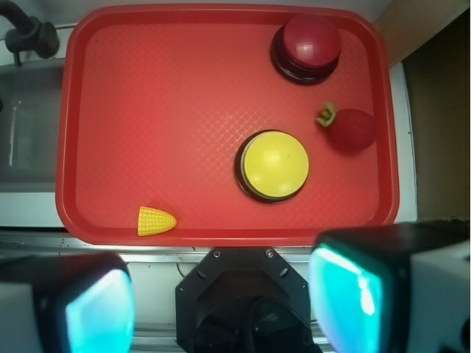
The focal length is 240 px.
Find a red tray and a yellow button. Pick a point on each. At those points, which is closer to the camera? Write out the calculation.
Red tray: pixel (148, 110), depth ~ 29.2 cm
Yellow button: pixel (274, 164), depth ~ 25.6 cm
Compare the depths: 25.6 < 29.2
Closer: yellow button
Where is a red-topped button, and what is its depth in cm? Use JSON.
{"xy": [307, 44], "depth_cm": 26.4}
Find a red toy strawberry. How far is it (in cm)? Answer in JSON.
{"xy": [351, 129], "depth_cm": 25.7}
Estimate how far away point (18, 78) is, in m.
0.292
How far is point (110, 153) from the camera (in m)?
0.287
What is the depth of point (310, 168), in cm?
29.1
